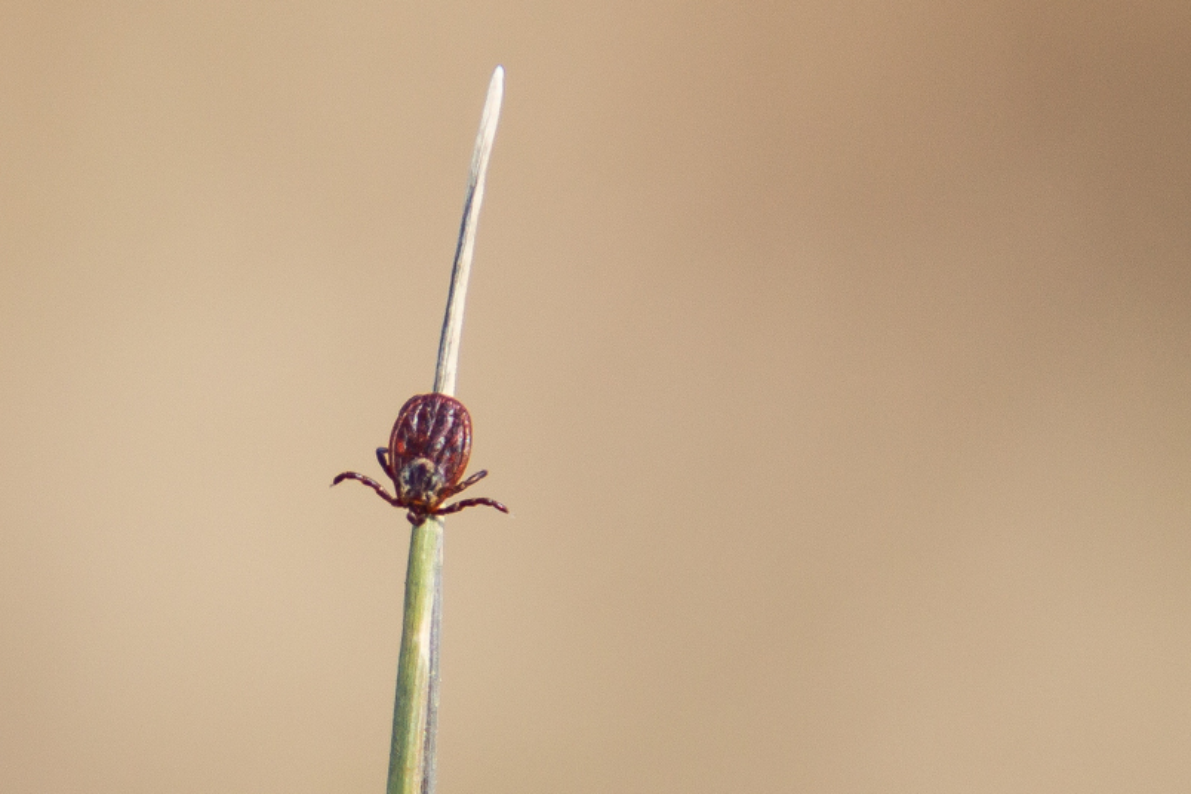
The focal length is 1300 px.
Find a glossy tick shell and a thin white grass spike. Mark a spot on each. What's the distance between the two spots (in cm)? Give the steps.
Glossy tick shell: at (427, 458), depth ≈ 4.7 cm
Thin white grass spike: at (465, 237), depth ≈ 4.5 cm
Gap in the image plane ≈ 0.8 cm
Depth gap = 4.7 - 4.5 = 0.2 cm
Total distance = √(gap in the image plane² + depth gap²) = √(0.8² + 0.2²) = 0.8 cm
